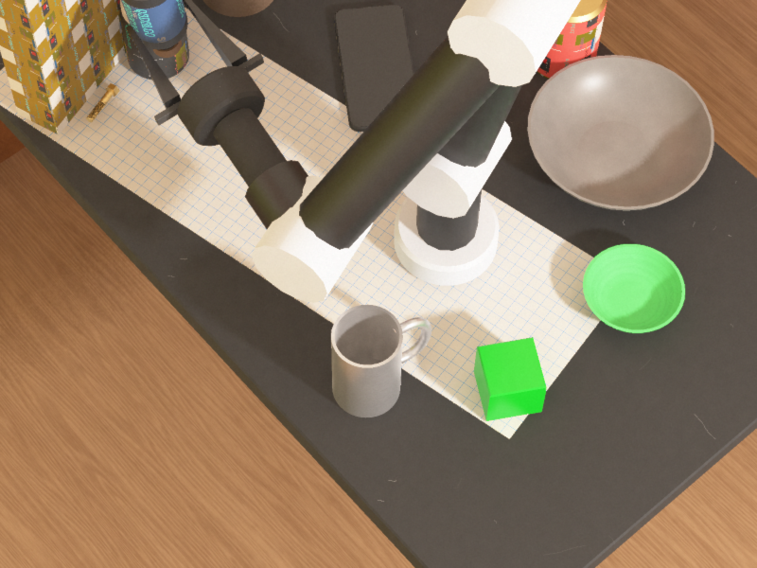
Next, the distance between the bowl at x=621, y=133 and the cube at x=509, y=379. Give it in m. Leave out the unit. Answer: 0.3
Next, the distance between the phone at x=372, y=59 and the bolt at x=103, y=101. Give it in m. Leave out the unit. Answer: 0.3
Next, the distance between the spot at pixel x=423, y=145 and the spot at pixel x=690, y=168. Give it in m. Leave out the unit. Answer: 0.4
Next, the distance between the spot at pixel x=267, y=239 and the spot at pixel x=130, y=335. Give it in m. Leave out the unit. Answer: 1.1
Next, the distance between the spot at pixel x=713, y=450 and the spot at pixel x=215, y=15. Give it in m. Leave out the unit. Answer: 0.7
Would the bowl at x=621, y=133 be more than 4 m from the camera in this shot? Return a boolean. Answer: false
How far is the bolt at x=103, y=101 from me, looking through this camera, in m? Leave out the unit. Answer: 1.9
